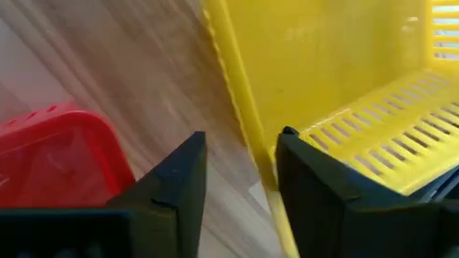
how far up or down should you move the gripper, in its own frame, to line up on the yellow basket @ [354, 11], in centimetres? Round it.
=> up: 4
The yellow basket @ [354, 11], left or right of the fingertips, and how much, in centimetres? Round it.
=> right: 7
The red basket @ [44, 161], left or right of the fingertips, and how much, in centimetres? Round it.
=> left: 8
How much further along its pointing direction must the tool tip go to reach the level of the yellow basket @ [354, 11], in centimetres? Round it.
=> 7
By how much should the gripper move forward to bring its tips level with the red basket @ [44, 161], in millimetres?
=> 11
